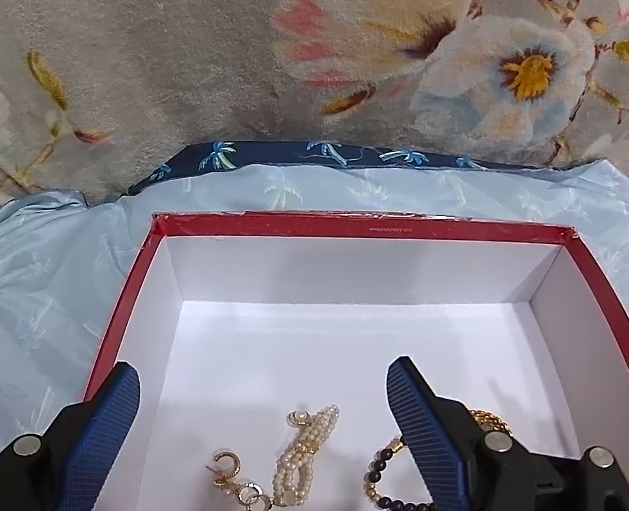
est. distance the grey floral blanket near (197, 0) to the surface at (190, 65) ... 6.4 centimeters.
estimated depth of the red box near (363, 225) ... 26.6 centimeters.
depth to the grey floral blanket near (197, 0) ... 26.0 centimeters.
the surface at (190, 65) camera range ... 30.9 centimeters.
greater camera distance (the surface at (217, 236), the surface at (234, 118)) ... The surface at (234, 118).
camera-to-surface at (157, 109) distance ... 34.1 centimeters.
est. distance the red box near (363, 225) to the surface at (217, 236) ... 10.1 centimeters.
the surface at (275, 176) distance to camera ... 35.2 centimeters.
